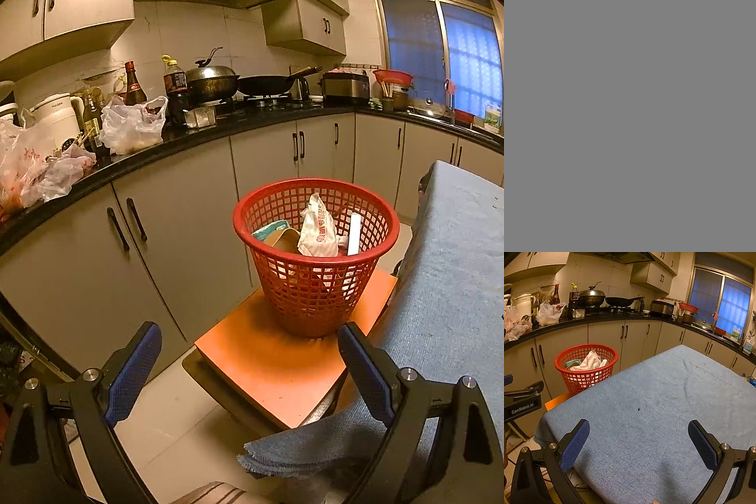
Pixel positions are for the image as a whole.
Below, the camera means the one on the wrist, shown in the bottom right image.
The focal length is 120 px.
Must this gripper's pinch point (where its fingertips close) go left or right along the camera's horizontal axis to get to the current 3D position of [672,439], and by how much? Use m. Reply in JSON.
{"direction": "right", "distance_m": 0.058}

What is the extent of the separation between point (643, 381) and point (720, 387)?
272 mm

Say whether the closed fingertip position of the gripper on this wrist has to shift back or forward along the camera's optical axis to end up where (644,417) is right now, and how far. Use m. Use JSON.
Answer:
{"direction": "forward", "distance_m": 0.071}

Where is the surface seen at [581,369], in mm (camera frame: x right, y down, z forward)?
(-146, -25, 337)

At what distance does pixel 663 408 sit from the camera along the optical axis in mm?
220

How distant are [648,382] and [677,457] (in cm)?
18.2

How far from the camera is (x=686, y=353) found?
0.52 metres

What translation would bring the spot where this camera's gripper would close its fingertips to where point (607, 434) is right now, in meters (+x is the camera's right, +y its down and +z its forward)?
(-0.046, 0.040, 0.037)

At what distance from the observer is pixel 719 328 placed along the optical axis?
1.42m

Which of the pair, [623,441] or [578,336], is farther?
[578,336]

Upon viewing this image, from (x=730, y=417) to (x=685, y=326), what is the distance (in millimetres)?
1449

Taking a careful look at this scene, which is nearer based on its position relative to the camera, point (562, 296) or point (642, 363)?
point (642, 363)

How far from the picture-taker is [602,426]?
17.4cm

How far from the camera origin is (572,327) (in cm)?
67.5

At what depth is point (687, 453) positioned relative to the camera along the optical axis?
14.2cm

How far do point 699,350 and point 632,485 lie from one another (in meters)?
1.60

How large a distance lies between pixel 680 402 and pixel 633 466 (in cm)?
17.0

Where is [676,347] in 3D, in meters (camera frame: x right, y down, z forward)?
(0.235, -0.161, 0.564)

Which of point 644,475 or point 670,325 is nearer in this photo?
point 644,475

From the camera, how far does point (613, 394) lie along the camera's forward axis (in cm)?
23.6

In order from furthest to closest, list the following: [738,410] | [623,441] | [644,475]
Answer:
[738,410], [623,441], [644,475]

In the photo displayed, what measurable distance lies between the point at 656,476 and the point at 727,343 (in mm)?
1575

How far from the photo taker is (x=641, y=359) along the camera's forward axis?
1.59 metres

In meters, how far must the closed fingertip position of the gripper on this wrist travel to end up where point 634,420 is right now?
0.07

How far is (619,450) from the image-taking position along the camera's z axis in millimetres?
144

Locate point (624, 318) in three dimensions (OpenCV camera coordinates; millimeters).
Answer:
(-58, -540, 991)

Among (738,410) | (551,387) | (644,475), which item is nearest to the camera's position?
(644,475)
